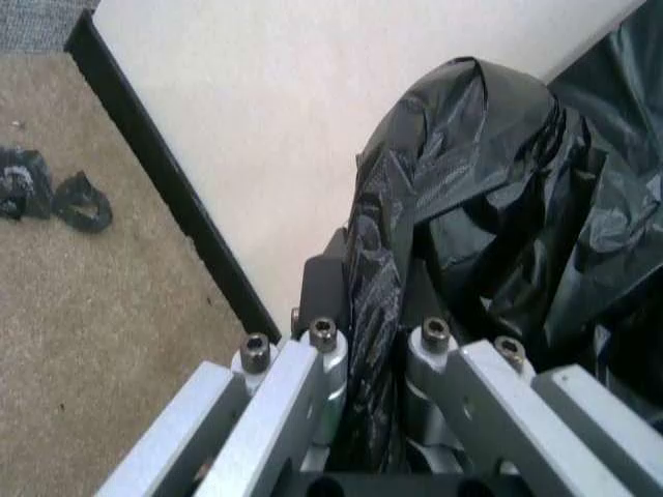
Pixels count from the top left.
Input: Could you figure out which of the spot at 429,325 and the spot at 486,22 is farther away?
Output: Looks like the spot at 486,22.
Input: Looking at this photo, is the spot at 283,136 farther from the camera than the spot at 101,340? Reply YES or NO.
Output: YES
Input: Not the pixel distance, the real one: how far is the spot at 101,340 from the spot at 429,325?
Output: They're about 408 millimeters apart.
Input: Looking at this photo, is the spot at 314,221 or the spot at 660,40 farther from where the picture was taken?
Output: The spot at 314,221 is further away.
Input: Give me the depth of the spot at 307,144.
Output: Close to 446 millimeters.
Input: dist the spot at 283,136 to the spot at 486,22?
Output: Around 258 millimeters, point to point.
